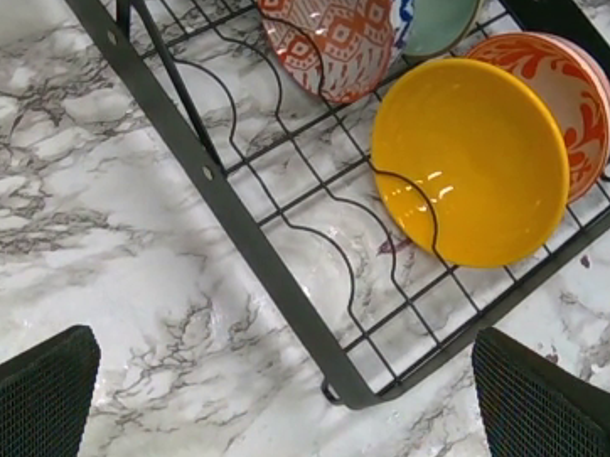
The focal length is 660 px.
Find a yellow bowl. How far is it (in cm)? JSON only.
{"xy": [464, 132], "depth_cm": 38.6}
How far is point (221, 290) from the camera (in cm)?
39.9
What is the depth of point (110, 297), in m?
0.38
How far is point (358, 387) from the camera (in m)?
0.34
